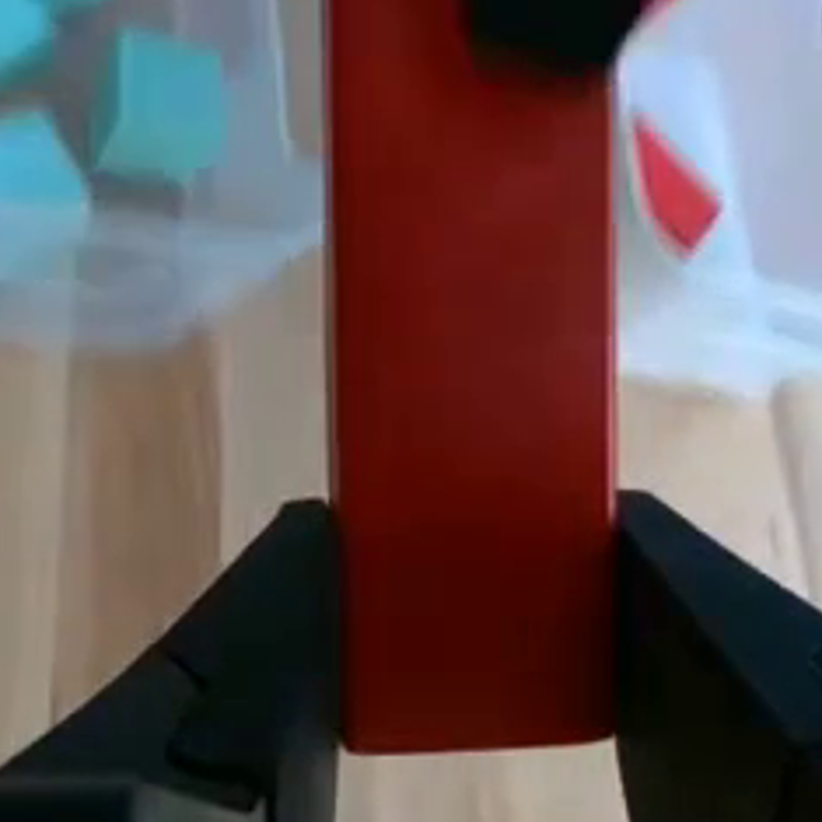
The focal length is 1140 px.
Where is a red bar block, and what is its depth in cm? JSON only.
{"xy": [466, 141], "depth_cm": 9.4}
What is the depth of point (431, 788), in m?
0.31
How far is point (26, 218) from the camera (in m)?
0.24
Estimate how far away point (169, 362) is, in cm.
32.3
